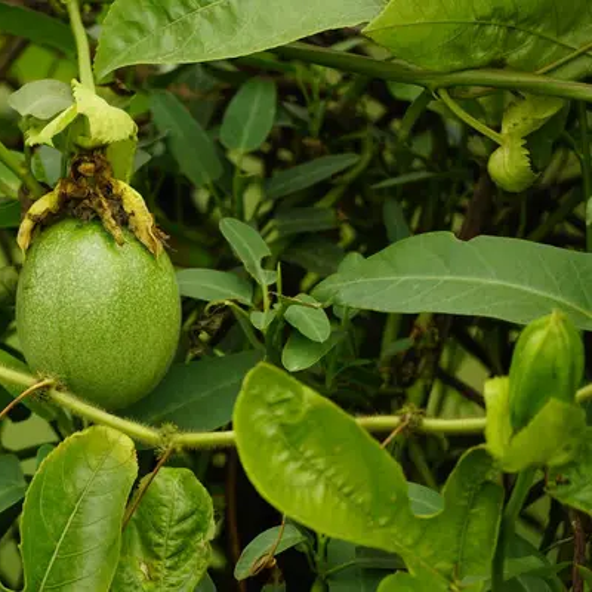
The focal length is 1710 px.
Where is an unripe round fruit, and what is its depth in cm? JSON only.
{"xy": [98, 313], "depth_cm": 54.2}
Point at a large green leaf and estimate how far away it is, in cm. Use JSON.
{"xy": [318, 462], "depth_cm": 46.5}
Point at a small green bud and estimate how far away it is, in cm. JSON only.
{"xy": [545, 366], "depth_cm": 45.3}
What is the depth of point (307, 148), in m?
0.738
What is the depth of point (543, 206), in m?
0.721
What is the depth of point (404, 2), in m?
0.544
